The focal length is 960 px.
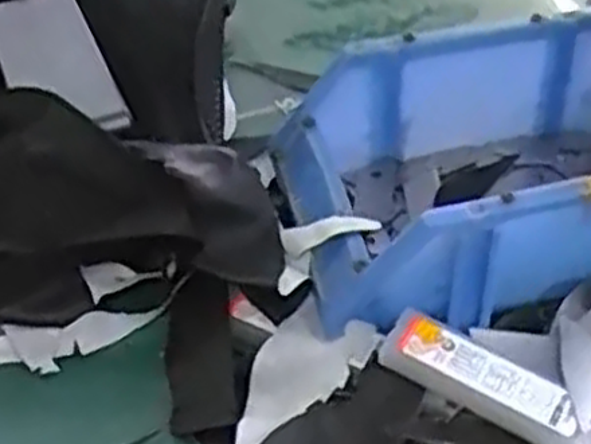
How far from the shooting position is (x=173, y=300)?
1.397 feet

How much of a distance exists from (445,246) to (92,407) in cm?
15.6

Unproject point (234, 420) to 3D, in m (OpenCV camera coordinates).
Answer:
(-0.024, 0.078, 0.380)

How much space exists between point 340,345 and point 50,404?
12.1 cm

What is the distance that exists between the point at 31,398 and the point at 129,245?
0.079 meters

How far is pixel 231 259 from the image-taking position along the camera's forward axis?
39.5 cm

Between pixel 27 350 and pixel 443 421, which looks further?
pixel 27 350

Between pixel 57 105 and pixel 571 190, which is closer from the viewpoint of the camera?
pixel 571 190

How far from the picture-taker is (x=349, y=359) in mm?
391

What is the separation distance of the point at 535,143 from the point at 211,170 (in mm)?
177

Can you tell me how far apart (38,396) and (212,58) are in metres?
0.169

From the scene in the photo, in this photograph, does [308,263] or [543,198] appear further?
[308,263]

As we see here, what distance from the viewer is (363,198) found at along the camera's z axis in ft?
1.532

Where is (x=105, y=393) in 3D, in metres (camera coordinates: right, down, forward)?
(-0.078, 0.070, 0.401)

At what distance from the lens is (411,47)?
438 millimetres

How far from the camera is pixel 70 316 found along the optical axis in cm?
42.6

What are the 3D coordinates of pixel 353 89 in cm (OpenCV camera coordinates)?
(2.7, -6.1, 44.4)

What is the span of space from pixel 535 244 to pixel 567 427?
7.3cm

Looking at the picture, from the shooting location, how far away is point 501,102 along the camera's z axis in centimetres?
47.6

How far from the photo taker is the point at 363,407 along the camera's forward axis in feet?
1.248

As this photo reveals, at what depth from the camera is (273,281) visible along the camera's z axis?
0.390m
